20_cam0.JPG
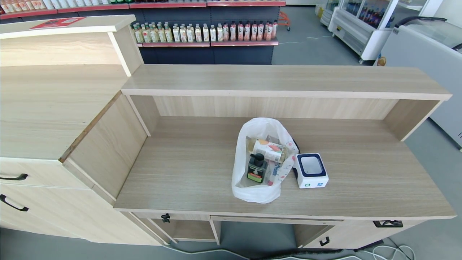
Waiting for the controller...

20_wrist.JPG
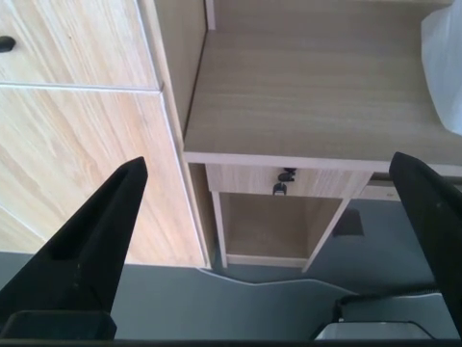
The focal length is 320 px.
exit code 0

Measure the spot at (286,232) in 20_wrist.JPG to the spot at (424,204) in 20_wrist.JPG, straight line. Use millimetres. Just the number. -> 989
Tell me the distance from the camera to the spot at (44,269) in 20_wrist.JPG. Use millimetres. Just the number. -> 78
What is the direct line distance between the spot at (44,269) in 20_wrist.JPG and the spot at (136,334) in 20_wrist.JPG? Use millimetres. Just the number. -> 1091
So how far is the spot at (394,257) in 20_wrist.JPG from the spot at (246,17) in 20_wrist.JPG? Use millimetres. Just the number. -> 962
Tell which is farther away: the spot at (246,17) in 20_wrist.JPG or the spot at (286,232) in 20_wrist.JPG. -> spot at (286,232) in 20_wrist.JPG
